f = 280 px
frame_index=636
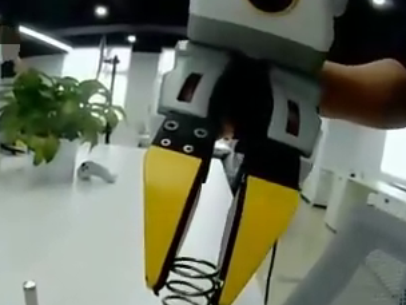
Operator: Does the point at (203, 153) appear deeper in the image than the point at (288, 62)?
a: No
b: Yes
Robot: a
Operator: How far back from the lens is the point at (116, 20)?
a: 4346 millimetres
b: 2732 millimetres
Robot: a
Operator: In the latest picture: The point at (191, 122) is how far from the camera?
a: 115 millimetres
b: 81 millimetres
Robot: a
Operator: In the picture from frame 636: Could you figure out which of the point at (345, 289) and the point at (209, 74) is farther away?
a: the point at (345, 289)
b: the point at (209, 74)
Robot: a
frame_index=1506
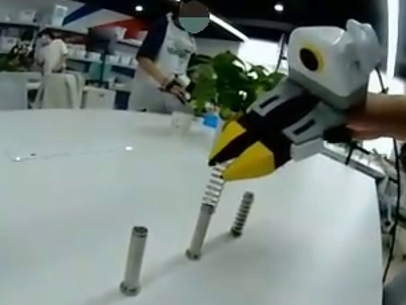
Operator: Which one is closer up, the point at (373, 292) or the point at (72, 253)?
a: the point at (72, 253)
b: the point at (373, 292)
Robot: a
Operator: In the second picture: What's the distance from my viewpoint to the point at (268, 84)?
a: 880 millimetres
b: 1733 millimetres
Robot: a
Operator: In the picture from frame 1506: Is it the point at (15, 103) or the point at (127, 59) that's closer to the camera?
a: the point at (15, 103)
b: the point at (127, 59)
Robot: a
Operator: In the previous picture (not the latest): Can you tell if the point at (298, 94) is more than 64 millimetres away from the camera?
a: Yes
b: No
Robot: a
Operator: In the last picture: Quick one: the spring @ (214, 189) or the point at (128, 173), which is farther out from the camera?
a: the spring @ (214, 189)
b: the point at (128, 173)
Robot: b
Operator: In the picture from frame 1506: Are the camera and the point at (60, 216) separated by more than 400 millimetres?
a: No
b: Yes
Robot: a
